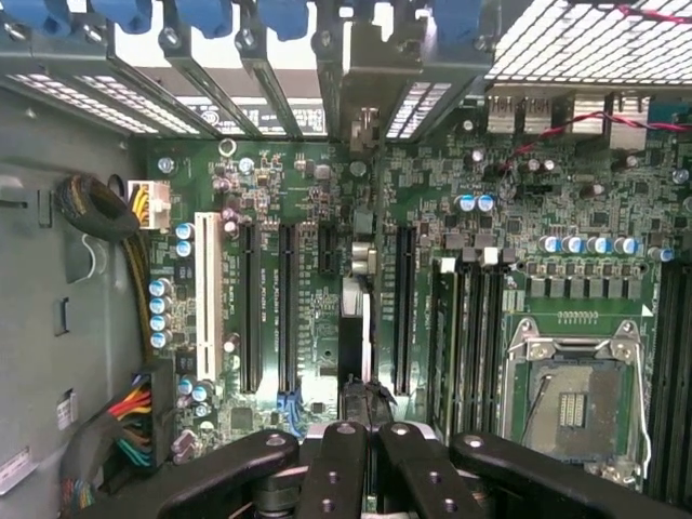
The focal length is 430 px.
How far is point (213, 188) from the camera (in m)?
0.223
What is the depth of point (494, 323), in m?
0.228
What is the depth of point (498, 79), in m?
0.183
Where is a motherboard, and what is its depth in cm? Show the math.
Location: (505, 280)
Edge pixels: (152, 269), (656, 308)
Size in pixels = sqrt((656 - 152)**2 + (308 - 269)**2) = 506 px
Actual size ~ 27.5 cm
Distance from the camera = focal length * actual size / size in pixels = 430 * 27.5 / 506 = 23.4 cm
